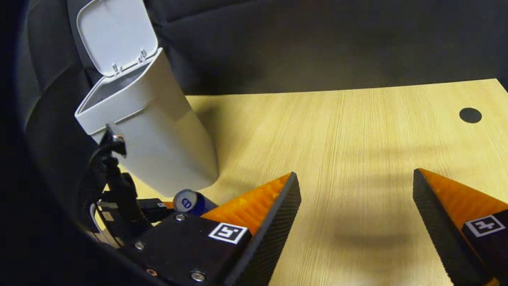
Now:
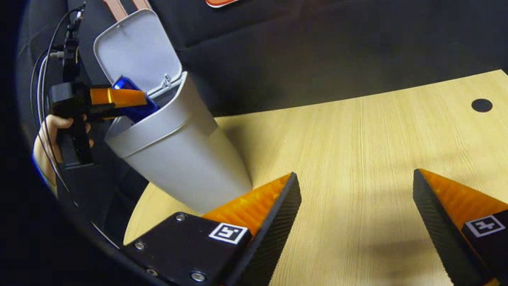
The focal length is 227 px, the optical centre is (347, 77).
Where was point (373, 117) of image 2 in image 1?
[352, 114]
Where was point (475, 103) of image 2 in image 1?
[463, 112]
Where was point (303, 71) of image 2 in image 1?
[284, 57]
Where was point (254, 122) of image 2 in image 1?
[230, 105]
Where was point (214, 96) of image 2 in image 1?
[191, 74]
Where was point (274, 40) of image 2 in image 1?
[257, 23]
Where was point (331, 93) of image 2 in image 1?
[312, 84]
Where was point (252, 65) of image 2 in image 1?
[232, 47]
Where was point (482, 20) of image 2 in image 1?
[483, 24]
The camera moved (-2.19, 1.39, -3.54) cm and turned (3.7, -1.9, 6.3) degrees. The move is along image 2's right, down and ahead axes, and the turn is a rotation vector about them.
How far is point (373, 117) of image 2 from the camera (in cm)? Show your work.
In image 1: (352, 114)
Lens distortion: too large to triangulate
Depth ≈ 50.2 cm
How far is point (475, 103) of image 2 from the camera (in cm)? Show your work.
In image 1: (463, 112)
Lens distortion: too large to triangulate
Depth ≈ 44.1 cm
